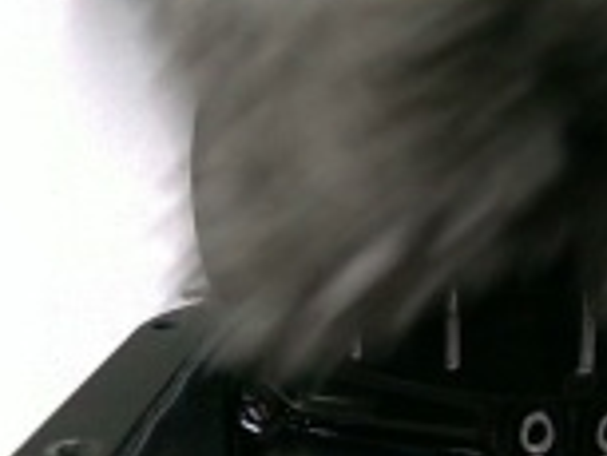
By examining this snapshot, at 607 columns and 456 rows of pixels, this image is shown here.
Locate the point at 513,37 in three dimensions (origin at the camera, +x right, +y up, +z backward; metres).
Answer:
(0.014, 0.012, -0.055)

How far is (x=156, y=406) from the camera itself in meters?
0.071

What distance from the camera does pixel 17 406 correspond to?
0.113 m

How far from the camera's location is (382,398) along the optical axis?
8.0 cm

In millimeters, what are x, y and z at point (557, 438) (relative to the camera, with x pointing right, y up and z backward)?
(23, -19, -75)

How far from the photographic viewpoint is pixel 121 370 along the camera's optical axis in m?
0.077

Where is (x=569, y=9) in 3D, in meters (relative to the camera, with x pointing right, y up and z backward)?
(0.017, 0.014, -0.054)

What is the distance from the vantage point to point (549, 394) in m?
0.074

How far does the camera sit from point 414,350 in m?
0.078

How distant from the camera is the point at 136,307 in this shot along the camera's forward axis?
0.119m

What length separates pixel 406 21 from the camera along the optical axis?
0.180 feet

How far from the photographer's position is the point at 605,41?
0.054 meters
